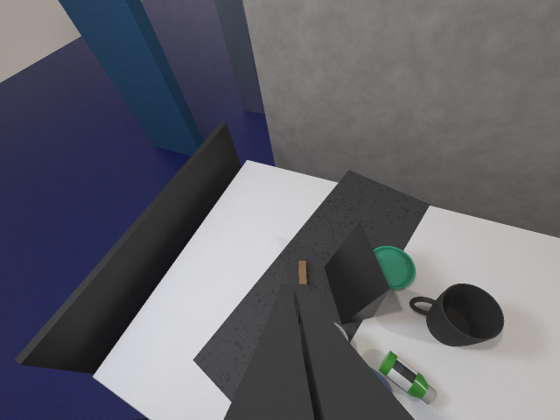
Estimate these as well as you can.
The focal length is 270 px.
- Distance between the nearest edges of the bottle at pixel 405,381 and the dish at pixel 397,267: 131 mm
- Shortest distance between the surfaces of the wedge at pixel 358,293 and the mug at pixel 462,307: 69 mm
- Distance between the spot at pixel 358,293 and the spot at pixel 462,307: 235 mm
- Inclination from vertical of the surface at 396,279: 89 degrees
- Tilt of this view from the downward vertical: 36 degrees
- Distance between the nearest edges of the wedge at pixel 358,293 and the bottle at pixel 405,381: 72 mm
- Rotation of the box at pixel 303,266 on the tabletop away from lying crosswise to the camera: 89 degrees
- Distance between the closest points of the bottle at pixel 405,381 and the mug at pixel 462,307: 81 mm
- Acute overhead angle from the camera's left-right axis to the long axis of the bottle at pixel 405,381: 41 degrees
